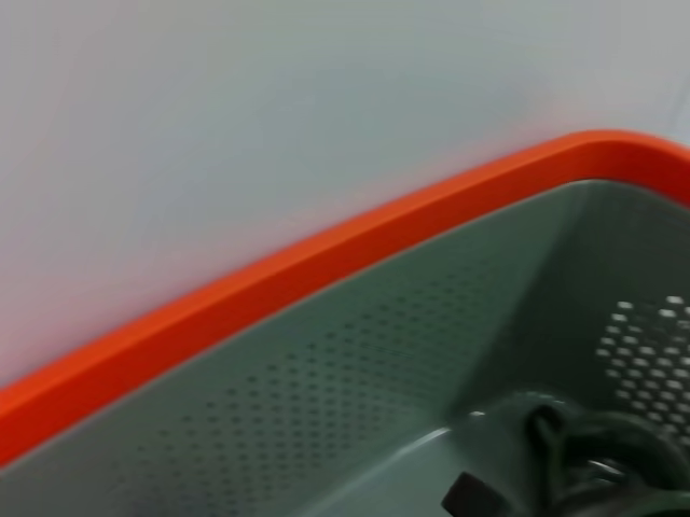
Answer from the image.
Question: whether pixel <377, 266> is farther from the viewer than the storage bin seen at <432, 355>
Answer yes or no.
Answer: No

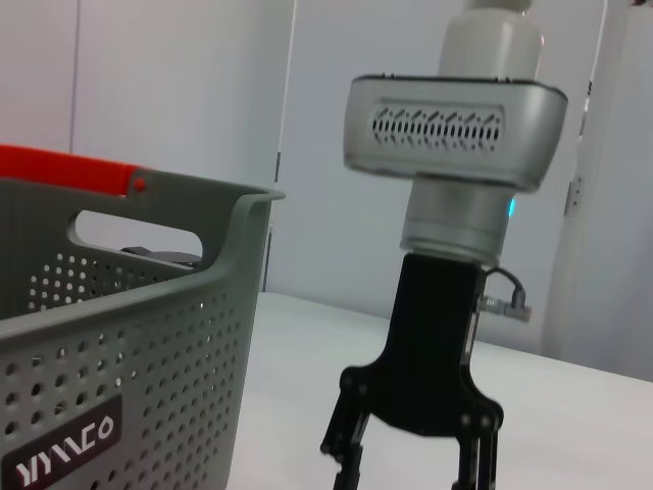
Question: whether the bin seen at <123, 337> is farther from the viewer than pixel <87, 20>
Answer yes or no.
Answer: No

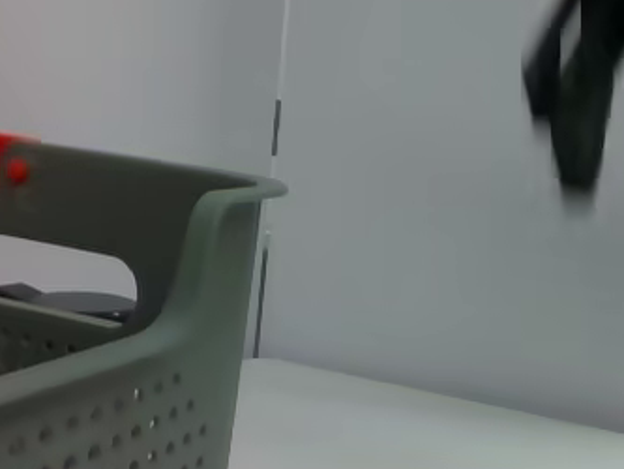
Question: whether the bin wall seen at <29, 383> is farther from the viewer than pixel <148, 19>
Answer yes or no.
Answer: No

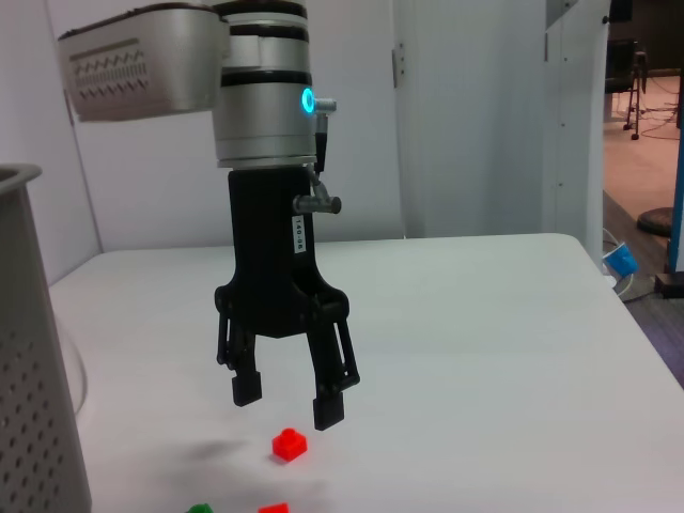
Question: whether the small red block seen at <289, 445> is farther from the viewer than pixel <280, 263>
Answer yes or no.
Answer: Yes

